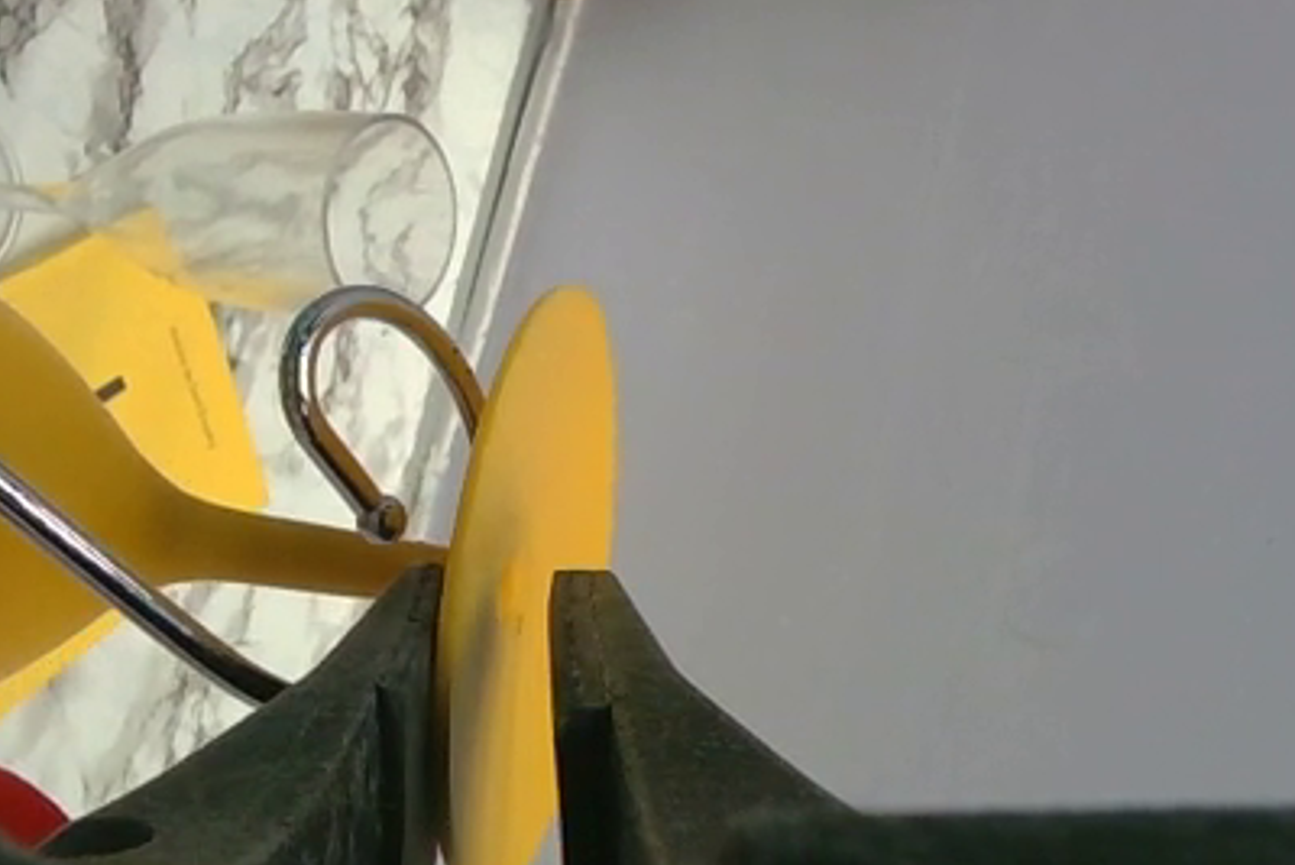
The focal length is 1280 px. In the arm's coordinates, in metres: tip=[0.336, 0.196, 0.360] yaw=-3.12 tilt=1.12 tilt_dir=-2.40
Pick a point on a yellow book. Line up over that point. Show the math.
Yellow book: pixel (140, 338)
Where the gripper would land: (501, 590)
Offset right in the image ~ 0.221 m (as if seen from straight overhead; perspective puts the point's pixel left of the landing spot)
Offset up in the image ~ -0.032 m (as if seen from straight overhead; perspective puts the point's pixel above the landing spot)
Image right, in the arm's axes = (cos(yaw), sin(yaw)) = (cos(-3.12), sin(-3.12)) = (-1.000, -0.022)
Image up, in the arm's axes = (-sin(yaw), cos(yaw)) = (0.022, -1.000)
Move = offset right * image right + offset up * image up = 0.221 * (-1.000, -0.022) + (-0.032) * (0.022, -1.000) = (-0.222, 0.027) m
Goal = tip + move = (0.336, 0.196) + (-0.222, 0.027) = (0.114, 0.223) m
Length of the move = sqrt((-0.222)**2 + 0.027**2) = 0.224 m
Already lined up (within 0.02 m)? 0.224 >= 0.02, so no
